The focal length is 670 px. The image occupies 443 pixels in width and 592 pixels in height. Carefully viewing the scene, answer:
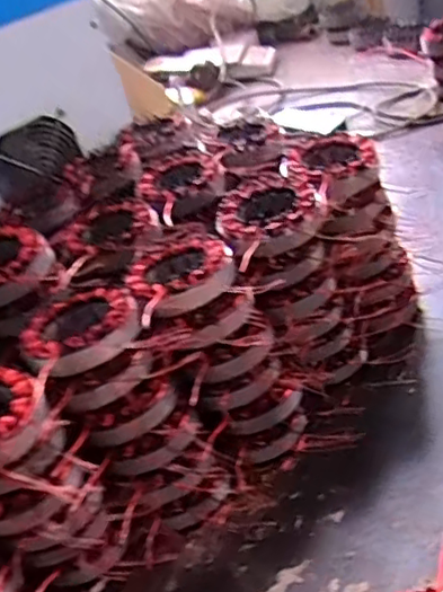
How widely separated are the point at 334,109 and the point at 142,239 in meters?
0.774

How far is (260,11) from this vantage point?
68.92 inches

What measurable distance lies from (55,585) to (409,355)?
379 millimetres

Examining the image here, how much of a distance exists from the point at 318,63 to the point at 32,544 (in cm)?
126.5

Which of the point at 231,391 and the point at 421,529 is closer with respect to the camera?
the point at 421,529

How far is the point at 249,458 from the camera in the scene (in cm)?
57.7

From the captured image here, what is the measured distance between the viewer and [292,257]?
573 millimetres

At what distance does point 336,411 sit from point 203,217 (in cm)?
23.3

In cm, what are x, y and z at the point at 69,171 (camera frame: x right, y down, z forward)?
(-16.7, -13.6, 79.9)

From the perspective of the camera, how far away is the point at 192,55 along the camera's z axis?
1611 millimetres

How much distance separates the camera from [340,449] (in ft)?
1.859

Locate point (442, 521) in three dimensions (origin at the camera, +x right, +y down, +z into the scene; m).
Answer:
(0.168, 0.172, 0.482)

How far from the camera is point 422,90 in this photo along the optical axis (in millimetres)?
1221

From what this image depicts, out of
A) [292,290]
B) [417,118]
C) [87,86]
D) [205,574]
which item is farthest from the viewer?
[417,118]

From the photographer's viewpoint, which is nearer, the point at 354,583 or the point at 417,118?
the point at 354,583

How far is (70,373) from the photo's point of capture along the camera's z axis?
49.0 cm

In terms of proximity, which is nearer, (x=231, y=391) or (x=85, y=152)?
(x=231, y=391)

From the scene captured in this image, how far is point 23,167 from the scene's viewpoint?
80.2cm

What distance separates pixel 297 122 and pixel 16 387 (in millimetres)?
908

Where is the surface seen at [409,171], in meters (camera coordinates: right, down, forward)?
(0.270, -0.175, 0.961)

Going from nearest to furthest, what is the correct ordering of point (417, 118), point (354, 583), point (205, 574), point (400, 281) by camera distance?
point (354, 583) → point (205, 574) → point (400, 281) → point (417, 118)

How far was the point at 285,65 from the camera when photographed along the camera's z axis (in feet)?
5.075

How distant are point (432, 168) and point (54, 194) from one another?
20.63 inches
